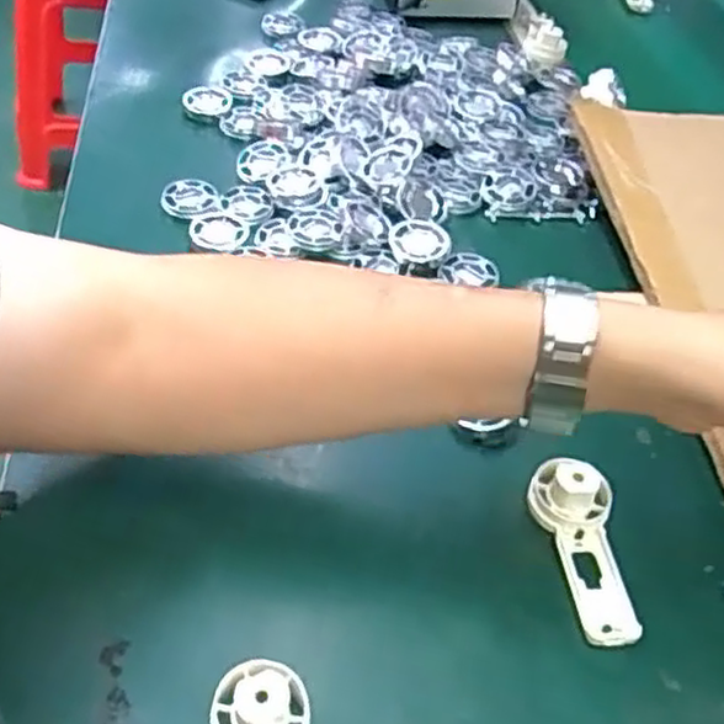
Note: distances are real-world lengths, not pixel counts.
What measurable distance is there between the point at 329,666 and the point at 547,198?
0.388 meters

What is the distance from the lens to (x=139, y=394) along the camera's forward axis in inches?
14.61

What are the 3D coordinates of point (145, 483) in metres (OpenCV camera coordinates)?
(-0.116, 0.063, 0.461)

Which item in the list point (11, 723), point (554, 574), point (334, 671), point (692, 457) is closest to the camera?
point (11, 723)

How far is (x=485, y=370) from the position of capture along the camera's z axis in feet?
1.204

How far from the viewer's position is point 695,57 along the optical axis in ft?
3.183

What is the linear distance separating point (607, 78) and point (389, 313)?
0.480 m

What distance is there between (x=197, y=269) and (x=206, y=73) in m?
0.402

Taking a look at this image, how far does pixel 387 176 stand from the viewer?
61.5cm

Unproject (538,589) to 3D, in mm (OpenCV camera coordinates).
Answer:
(84, 108, 437)

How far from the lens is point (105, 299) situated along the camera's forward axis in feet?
1.196

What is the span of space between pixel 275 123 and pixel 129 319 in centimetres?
33.4

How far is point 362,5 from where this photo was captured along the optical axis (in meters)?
0.842

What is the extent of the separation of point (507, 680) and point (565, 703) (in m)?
0.026

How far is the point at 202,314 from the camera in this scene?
0.369 meters

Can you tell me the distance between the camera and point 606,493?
44.9 cm

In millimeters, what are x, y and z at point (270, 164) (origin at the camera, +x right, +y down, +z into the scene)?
(-68, -147, 624)

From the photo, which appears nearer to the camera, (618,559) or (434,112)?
(618,559)

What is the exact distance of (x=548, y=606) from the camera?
42.9 cm

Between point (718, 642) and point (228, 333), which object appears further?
point (718, 642)

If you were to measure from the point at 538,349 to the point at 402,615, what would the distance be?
15.0cm

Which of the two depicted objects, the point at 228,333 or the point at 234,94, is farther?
the point at 234,94

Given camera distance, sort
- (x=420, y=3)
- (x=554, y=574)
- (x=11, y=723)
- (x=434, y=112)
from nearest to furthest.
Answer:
1. (x=11, y=723)
2. (x=554, y=574)
3. (x=434, y=112)
4. (x=420, y=3)
